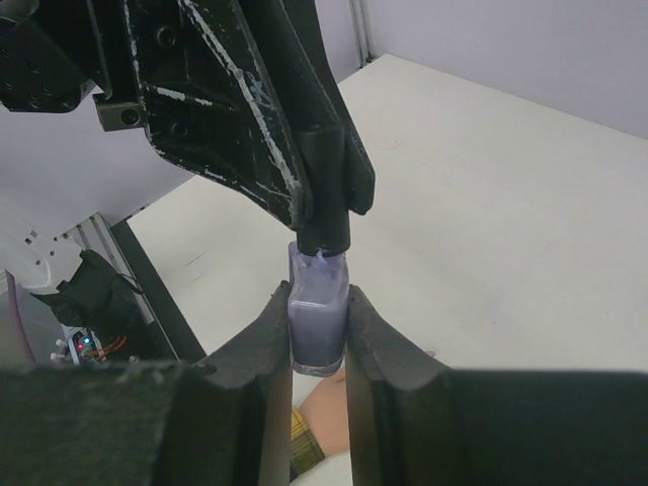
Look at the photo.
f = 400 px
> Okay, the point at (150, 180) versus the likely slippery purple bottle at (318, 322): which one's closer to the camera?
the likely slippery purple bottle at (318, 322)
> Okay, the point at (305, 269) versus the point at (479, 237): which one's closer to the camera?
the point at (305, 269)
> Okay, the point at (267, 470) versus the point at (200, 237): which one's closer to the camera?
the point at (267, 470)
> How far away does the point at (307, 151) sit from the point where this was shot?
9.9 cm
